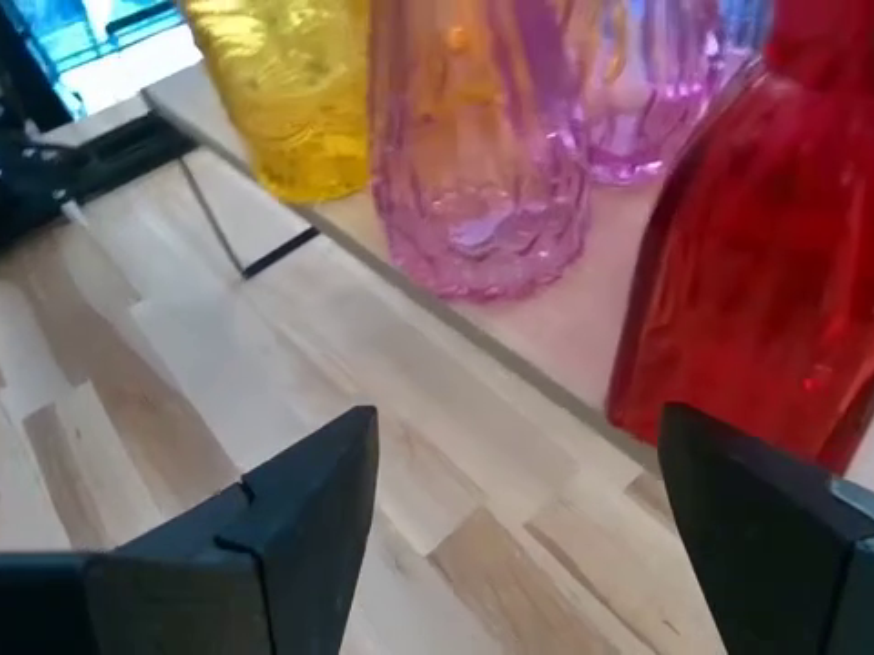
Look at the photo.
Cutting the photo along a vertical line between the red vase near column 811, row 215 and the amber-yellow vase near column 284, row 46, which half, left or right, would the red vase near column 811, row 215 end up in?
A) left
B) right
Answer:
B
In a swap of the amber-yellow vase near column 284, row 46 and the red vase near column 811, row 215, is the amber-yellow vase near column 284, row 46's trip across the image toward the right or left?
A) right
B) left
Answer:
A
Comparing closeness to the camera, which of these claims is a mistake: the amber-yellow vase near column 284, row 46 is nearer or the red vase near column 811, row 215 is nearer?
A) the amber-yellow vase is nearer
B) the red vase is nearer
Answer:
A
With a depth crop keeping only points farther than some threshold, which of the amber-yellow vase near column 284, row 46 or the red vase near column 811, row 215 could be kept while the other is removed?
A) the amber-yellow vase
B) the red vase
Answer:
A
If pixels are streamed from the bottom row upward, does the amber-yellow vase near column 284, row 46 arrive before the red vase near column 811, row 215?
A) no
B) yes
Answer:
A
